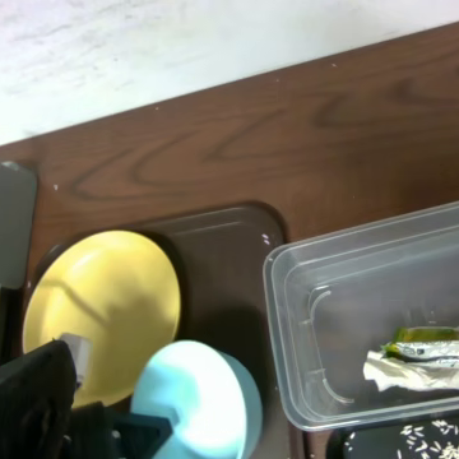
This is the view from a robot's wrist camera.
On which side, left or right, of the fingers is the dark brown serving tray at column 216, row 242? Left
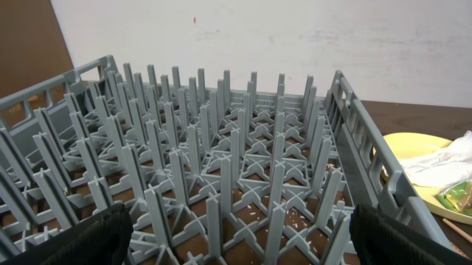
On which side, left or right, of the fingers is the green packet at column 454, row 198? Right
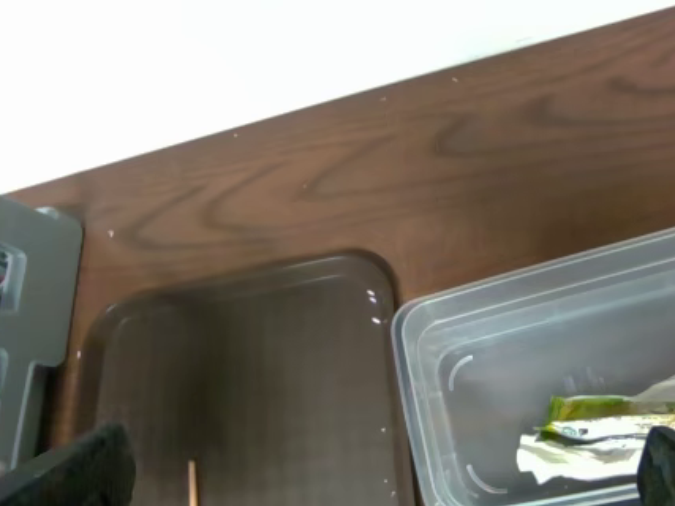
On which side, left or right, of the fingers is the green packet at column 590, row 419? Right
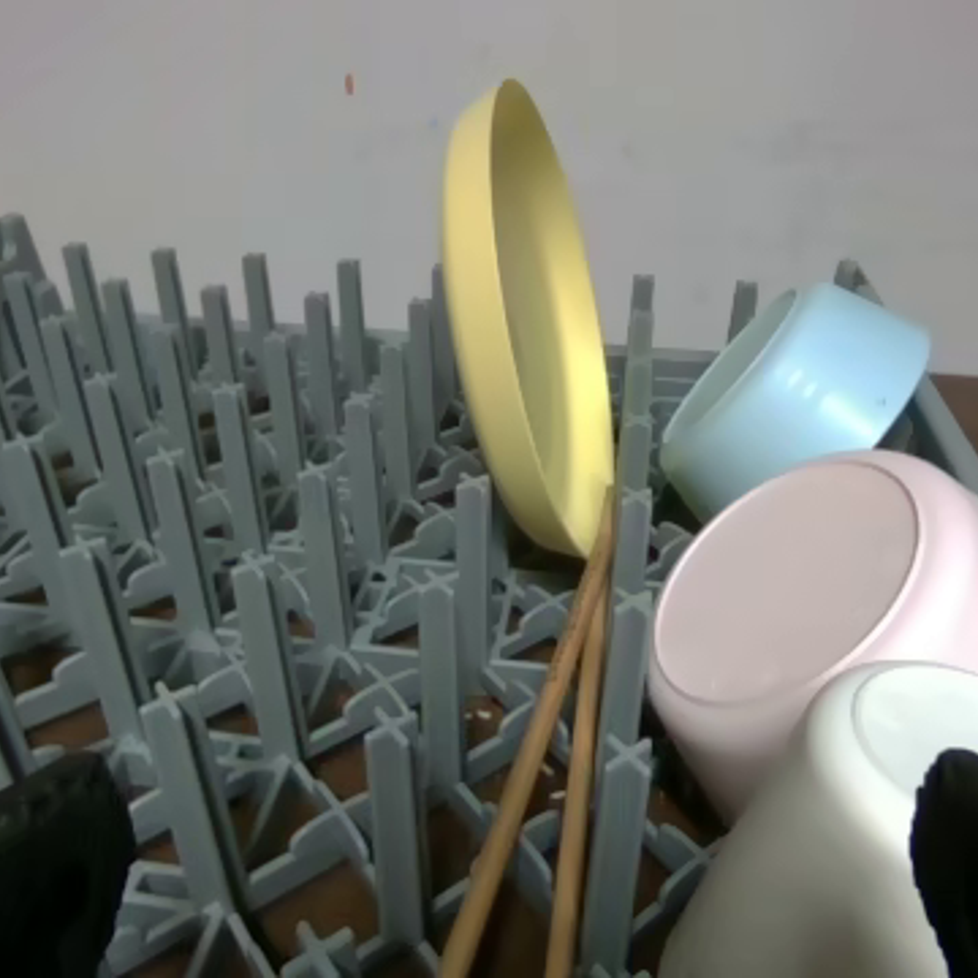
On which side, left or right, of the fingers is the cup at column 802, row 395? Right
